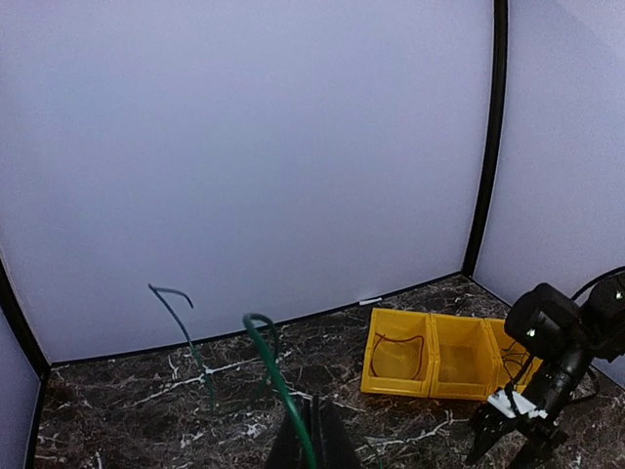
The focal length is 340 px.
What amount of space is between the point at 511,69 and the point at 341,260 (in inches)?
27.17

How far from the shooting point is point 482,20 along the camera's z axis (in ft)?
2.186

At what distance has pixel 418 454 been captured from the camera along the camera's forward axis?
16.69 inches

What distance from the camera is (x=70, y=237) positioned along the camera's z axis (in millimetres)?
510

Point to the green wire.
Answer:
(278, 376)

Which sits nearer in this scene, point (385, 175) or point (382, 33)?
point (382, 33)

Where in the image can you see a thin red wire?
(376, 345)

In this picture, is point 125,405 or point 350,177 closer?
point 125,405

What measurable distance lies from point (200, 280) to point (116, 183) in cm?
25.4

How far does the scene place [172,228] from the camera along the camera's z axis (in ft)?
1.923

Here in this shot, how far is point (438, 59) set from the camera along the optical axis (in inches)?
26.13

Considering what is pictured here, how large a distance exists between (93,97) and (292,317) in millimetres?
622

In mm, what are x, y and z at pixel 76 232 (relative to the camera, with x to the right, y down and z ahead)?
(-413, -7, 511)

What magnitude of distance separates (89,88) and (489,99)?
3.061ft

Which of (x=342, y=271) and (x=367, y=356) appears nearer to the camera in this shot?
(x=367, y=356)

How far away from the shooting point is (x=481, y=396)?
485 millimetres

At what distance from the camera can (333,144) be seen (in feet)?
2.128

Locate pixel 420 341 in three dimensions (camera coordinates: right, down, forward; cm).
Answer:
(24.0, 21.7, 64.2)

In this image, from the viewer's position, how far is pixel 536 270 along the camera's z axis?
74.8 centimetres
